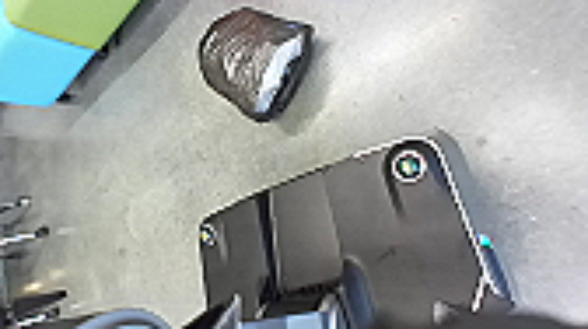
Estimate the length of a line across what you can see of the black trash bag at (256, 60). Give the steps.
Actual size ~ 30.5 cm
Opposite edges: (208, 36), (299, 81)
Size in pixels = sqrt((299 - 208)**2 + (81 - 36)**2) = 102 px
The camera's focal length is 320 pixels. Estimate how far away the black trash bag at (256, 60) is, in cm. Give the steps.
Depth = focal length * actual size / size in pixels = 320 * 30.5 / 102 = 95.7 cm
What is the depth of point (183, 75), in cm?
131.6
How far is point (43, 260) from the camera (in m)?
2.043
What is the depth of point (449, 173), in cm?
51.8
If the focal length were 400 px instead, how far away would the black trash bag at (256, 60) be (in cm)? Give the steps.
Depth = focal length * actual size / size in pixels = 400 * 30.5 / 102 = 119.6 cm
